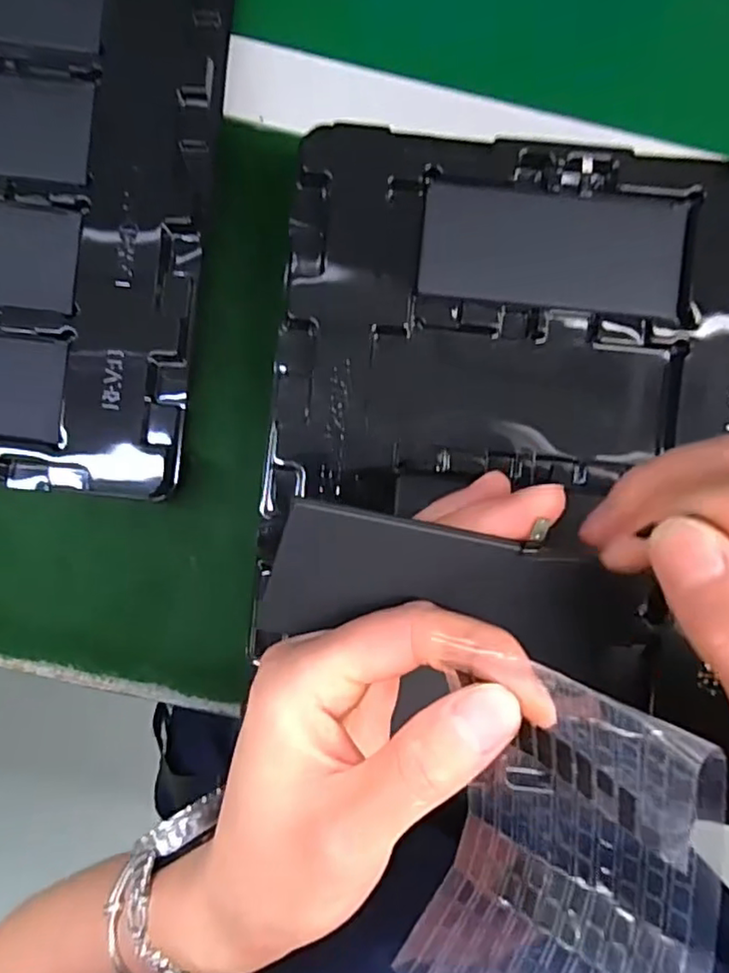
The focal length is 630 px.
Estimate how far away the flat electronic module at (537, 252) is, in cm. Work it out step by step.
Edges: (421, 238), (683, 260)
Actual size ≈ 11.1 cm
Apparent size = √((683 - 421)² + (260 - 238)²) = 263 px
Depth = focal length · actual size / apparent size = 630 · 11.1 / 263 = 26.6 cm
